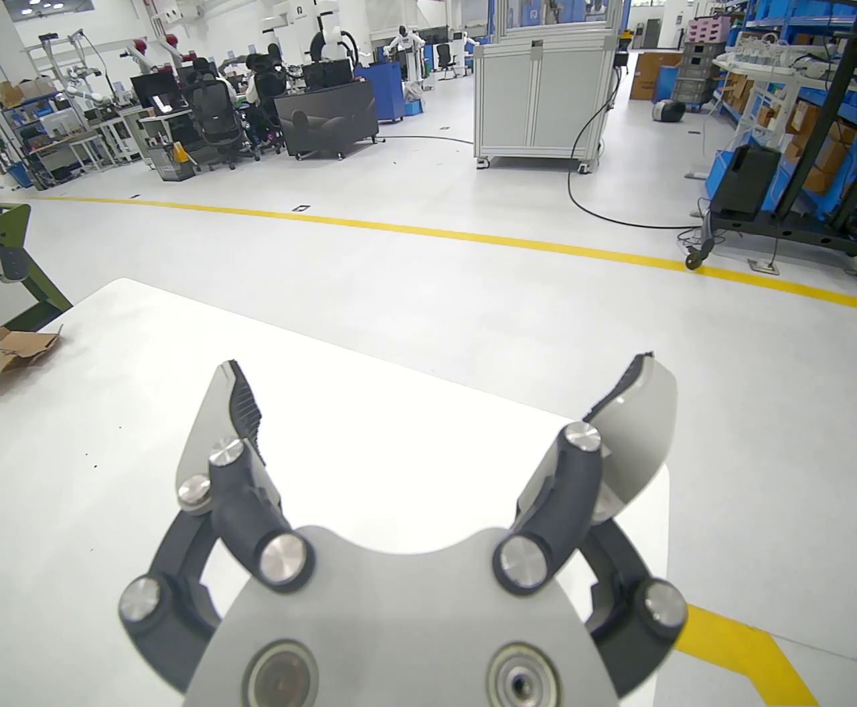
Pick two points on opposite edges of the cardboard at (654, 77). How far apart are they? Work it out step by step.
Actual size ~ 57.1 cm
Edge pixels: (651, 98), (660, 51)
Apparent size = sqrt((660 - 651)**2 + (98 - 51)**2) = 48 px
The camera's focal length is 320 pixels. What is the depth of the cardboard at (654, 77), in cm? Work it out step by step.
Distance from the camera = focal length * actual size / apparent size = 320 * 57.1 / 48 = 380.7 cm
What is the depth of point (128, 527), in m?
0.289
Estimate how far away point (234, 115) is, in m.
2.567
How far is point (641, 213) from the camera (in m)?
1.923
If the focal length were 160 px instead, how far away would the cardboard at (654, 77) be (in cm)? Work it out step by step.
Distance from the camera = focal length * actual size / apparent size = 160 * 57.1 / 48 = 190.3 cm
